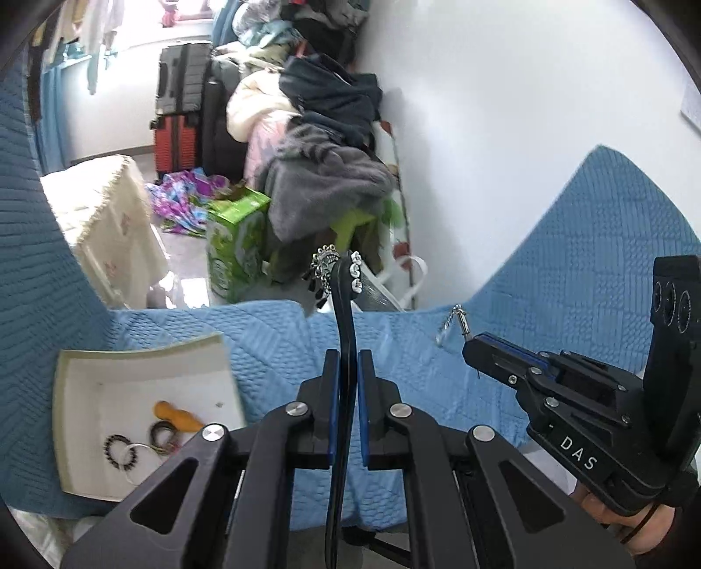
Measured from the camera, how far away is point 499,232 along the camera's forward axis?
0.57m

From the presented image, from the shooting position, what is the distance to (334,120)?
2.295 ft

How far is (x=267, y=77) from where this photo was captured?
2.607 feet

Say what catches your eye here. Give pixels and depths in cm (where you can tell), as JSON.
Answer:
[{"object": "open white cardboard box", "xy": [145, 363], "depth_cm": 25.3}, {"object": "quilted blue cover", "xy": [272, 350], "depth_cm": 39.4}, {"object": "black headband", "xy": [341, 346]}]

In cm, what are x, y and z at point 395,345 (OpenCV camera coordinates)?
(8.8, 10.0, 47.0)

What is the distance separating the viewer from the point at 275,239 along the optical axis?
0.83 meters

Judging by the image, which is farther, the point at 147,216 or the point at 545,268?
the point at 147,216

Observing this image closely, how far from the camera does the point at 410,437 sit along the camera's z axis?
6.8 cm

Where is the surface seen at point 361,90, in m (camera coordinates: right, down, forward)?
(0.052, -0.714, 0.776)

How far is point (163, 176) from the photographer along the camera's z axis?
3.813 feet

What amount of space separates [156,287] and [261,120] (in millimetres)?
734

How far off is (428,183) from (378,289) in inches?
14.60

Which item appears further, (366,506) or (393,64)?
(393,64)

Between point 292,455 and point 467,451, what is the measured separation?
0.05 metres

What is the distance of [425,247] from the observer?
81.6 centimetres

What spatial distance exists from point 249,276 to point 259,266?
0.211 ft

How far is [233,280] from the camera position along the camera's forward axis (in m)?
0.82

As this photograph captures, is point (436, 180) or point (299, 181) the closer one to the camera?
point (299, 181)
